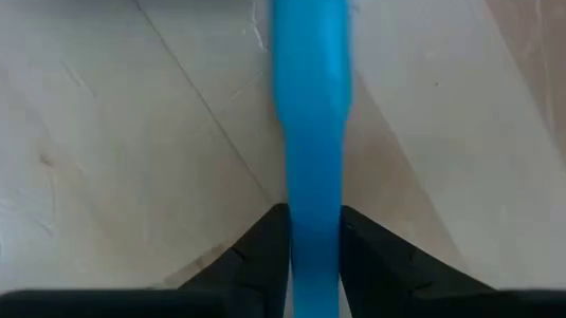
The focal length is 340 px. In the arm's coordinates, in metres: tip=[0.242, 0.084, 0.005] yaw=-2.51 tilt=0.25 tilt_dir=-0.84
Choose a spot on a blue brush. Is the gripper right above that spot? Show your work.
Blue brush: at (311, 127)
Going straight down, the gripper lands at: (311, 217)
Gap right in the image: about -0.002 m
Gap up in the image: about 0.028 m
Image right, in the arm's axes = (cos(yaw), sin(yaw)) = (cos(-2.51), sin(-2.51)) = (-0.807, -0.590)
Image up, in the arm's axes = (-sin(yaw), cos(yaw)) = (0.590, -0.807)
Move = gap right * image right + gap up * image up = -0.002 * (-0.807, -0.590) + 0.028 * (0.590, -0.807) = (0.018, -0.021) m
New position = tip + move = (0.242, 0.084) + (0.018, -0.021) = (0.260, 0.063) m
Length of the move = sqrt(0.018^2 + (-0.021)^2) = 0.028 m
Lined up (within 0.02 m)? 0.028 >= 0.02, so no
